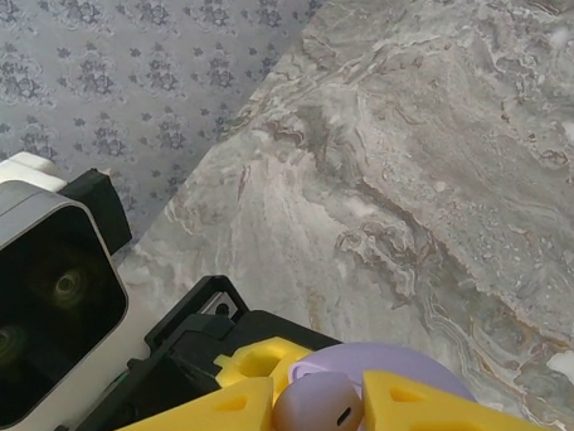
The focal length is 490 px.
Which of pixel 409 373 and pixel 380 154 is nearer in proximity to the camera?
pixel 409 373

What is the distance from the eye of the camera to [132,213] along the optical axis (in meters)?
0.740

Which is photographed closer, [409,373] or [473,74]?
[409,373]

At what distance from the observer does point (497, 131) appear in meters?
0.419

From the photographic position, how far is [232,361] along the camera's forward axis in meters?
0.136

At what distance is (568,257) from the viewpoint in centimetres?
33.4

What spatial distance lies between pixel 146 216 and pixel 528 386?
0.585 metres

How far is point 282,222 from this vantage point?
1.755 feet

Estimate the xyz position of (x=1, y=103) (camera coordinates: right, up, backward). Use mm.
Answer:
(-337, 132, -594)

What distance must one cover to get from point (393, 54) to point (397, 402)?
534 mm

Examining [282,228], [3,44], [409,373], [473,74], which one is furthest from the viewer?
[3,44]

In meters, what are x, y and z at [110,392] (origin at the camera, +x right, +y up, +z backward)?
(-0.050, -0.050, -0.141)

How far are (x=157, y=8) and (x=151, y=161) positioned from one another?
21.0cm

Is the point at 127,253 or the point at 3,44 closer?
the point at 3,44

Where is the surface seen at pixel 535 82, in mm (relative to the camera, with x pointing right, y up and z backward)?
(219, 117, -419)

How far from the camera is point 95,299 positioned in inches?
4.97

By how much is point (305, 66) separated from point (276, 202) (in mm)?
213

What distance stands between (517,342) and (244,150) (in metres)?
0.419

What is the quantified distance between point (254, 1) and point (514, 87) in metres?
0.424

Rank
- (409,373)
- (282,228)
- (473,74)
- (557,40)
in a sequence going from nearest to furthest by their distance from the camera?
(409,373)
(557,40)
(473,74)
(282,228)

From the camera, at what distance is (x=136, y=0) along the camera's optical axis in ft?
2.060

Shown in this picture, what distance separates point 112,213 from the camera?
0.138 meters

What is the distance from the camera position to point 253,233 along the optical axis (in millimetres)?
556
